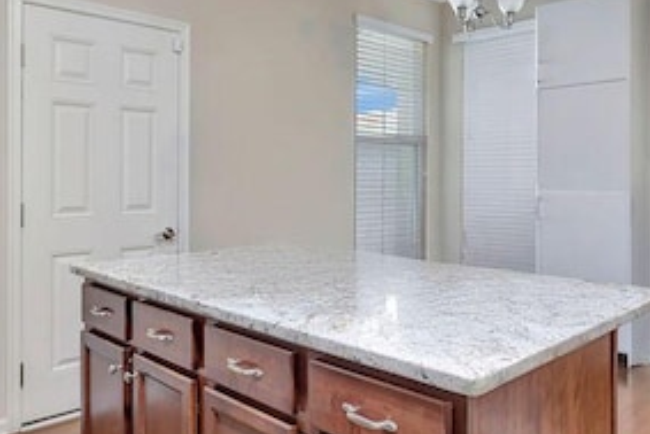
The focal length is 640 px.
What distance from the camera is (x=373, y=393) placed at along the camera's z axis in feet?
3.93

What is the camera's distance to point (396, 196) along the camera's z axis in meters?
5.18

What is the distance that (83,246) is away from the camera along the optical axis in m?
3.31

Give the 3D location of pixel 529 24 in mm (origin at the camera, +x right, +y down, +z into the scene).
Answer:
(1566, -1473, 4720)

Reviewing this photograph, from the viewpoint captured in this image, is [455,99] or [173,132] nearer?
[173,132]

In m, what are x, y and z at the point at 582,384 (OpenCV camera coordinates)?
(0.55, 0.35, 1.35)

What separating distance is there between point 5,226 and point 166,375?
1722 mm

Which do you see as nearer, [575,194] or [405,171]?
[575,194]

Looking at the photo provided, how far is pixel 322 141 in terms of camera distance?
4.46 m

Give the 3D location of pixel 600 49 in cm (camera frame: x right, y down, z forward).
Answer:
(178, -108, 395)

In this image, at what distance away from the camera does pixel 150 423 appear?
1.82 m

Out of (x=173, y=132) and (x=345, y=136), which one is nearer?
(x=173, y=132)

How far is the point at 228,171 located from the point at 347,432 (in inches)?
111

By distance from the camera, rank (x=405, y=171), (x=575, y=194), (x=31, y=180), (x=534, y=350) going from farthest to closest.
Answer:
(x=405, y=171), (x=575, y=194), (x=31, y=180), (x=534, y=350)

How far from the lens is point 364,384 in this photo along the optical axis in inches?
47.8

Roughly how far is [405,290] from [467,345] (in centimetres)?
54

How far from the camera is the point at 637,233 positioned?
3973mm

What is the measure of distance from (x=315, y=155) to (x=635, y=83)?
2.12 meters

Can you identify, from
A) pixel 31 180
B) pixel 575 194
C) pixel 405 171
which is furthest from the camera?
pixel 405 171

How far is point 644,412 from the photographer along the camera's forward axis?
3244mm

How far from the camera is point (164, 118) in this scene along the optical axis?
3584mm

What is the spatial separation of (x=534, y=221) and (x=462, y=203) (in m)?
0.70

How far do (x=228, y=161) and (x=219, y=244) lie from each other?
50cm
